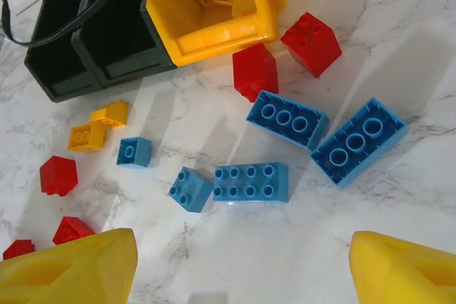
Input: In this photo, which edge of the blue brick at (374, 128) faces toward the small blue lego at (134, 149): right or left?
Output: Left
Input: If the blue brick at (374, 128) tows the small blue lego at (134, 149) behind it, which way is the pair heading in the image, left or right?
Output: Right
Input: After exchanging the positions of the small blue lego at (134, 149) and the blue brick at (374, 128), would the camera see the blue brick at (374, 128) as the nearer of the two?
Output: No
